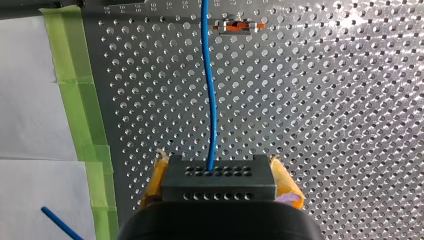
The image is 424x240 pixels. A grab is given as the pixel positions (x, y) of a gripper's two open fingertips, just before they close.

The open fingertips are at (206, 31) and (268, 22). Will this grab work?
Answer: Yes

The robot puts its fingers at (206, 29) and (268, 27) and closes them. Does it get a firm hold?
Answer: Yes

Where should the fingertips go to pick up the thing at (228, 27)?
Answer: [[237, 6], [237, 43]]

